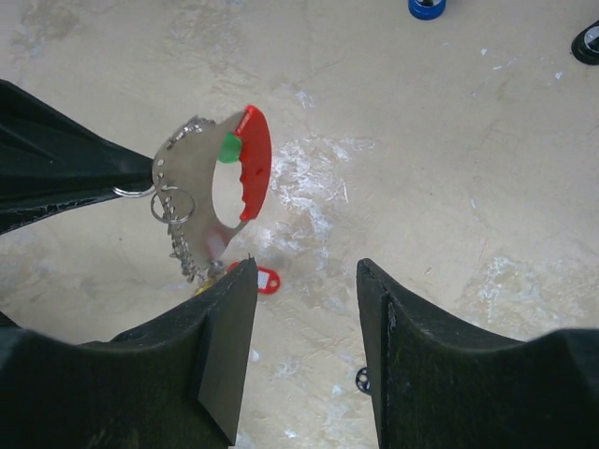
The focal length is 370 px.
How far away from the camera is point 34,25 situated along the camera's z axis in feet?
1.485

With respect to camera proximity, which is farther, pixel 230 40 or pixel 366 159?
pixel 230 40

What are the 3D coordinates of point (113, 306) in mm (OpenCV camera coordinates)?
(-187, 75, 356)

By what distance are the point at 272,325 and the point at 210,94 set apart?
0.820 ft

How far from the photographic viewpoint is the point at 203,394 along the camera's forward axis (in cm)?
7.7

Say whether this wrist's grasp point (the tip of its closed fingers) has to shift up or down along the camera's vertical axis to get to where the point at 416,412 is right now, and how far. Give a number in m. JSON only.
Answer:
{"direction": "down", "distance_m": 0.019}

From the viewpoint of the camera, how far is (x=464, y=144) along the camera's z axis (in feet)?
1.122

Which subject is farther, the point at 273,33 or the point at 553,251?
the point at 273,33

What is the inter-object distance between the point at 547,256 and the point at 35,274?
0.491 meters

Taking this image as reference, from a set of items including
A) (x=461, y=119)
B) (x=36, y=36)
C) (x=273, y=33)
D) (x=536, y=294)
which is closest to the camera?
(x=536, y=294)

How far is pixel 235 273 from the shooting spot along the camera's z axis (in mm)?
126

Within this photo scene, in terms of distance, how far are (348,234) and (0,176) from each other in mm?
254

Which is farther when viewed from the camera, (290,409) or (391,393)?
(290,409)

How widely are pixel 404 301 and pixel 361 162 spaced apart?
0.883ft

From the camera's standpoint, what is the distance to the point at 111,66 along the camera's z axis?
421mm

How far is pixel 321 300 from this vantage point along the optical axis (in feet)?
1.078

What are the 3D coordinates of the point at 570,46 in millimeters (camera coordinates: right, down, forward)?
(254, -176, 349)

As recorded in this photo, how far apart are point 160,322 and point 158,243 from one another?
299mm

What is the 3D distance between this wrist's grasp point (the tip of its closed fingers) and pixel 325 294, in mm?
185

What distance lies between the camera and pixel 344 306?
325 mm

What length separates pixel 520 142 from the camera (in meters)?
0.335

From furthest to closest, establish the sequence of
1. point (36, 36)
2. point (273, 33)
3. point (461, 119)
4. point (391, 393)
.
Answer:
point (36, 36) > point (273, 33) > point (461, 119) > point (391, 393)

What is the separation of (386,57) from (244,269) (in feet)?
1.067

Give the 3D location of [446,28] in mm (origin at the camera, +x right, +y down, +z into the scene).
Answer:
(144, -205, 371)

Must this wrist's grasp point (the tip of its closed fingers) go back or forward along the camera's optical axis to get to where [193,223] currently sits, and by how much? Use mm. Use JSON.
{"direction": "forward", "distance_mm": 62}

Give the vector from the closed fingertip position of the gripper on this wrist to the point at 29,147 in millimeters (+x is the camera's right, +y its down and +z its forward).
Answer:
(-120, -52, 9)

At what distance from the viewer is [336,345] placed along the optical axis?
0.318 meters
